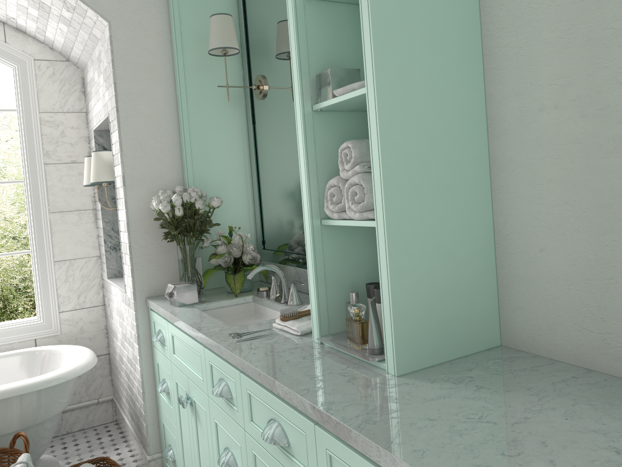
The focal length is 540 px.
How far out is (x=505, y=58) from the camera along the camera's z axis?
1.67m

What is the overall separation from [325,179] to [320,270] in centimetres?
33

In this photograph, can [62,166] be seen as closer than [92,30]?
No

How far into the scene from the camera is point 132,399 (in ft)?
11.4

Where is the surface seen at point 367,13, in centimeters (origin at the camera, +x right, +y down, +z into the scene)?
(16, -57, 155)

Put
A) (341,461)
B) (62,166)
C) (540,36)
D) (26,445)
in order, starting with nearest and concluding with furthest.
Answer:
(341,461) → (540,36) → (26,445) → (62,166)

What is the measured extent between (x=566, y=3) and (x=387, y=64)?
51cm

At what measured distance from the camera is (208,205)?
3.11m

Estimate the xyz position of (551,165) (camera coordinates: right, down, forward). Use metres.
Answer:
(0.70, -0.13, 1.57)

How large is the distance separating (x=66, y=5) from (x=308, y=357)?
2.59 meters

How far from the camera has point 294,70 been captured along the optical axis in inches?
76.9

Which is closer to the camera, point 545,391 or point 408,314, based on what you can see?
point 545,391

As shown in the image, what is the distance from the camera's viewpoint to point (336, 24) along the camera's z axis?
6.58ft

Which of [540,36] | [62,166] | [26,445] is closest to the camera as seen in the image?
[540,36]

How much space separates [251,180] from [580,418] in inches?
99.3

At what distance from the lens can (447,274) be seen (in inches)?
65.9

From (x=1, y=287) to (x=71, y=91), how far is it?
18.2ft

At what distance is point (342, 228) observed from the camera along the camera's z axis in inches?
79.5

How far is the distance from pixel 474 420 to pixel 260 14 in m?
2.59

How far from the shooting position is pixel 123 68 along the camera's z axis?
3.12m

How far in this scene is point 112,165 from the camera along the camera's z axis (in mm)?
3409

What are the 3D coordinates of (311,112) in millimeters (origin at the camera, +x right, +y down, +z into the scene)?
(3, -357, 1950)

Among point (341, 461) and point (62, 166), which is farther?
point (62, 166)
